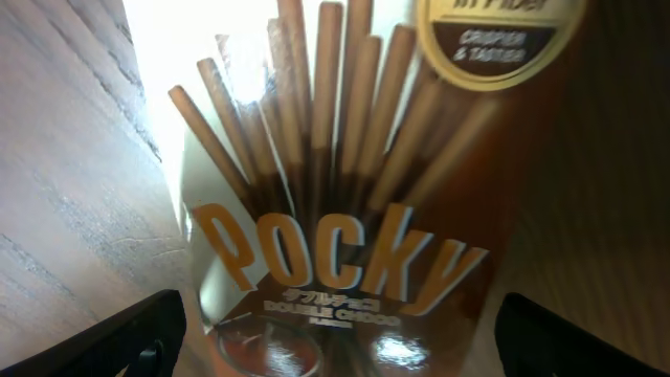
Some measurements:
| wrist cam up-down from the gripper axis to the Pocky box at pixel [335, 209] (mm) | up 37 |
